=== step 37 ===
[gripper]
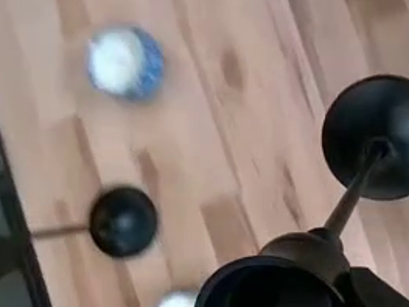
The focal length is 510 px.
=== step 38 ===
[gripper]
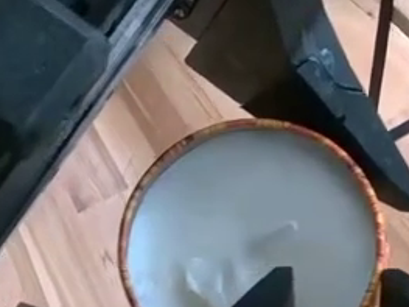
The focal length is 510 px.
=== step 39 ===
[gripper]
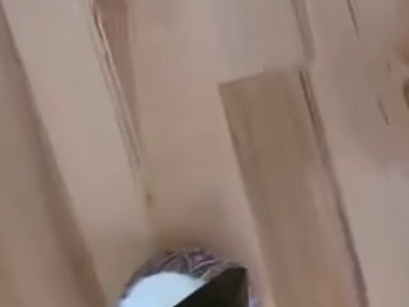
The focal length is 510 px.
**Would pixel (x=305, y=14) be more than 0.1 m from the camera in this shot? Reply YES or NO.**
YES.

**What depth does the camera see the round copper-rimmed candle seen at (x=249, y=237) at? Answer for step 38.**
0.114 m.

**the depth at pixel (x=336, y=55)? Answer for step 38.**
0.115 m.

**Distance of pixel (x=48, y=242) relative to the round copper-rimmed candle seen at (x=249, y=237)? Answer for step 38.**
0.320 m.

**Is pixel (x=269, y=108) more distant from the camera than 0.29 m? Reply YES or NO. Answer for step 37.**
YES.

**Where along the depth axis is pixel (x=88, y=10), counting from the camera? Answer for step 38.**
0.102 m.

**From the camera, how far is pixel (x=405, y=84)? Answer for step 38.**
0.453 m.

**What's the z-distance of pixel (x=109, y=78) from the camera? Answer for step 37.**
0.457 m.

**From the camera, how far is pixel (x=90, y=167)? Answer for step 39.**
0.252 m.

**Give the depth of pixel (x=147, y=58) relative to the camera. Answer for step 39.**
0.231 m.

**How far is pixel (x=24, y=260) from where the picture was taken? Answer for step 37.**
0.532 m.

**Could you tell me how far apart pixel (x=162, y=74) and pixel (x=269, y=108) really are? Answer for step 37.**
0.106 m.

